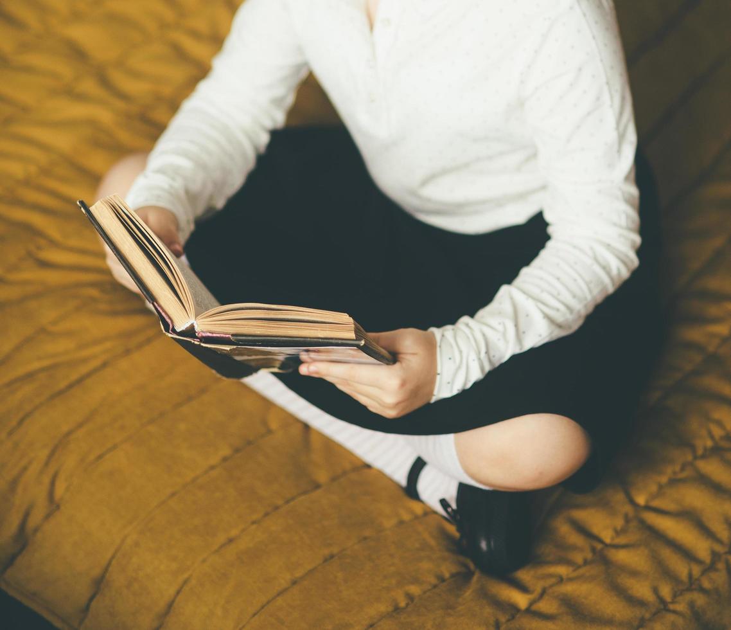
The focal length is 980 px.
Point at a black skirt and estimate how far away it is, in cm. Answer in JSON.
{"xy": [423, 287], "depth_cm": 78.5}
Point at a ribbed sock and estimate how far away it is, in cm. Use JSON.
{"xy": [379, 445], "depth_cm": 84.0}
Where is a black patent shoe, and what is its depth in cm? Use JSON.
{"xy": [486, 523], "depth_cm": 74.3}
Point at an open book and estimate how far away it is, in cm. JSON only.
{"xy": [217, 322], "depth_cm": 58.5}
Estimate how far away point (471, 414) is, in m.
0.71
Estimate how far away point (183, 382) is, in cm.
83.2
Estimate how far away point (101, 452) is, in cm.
78.4
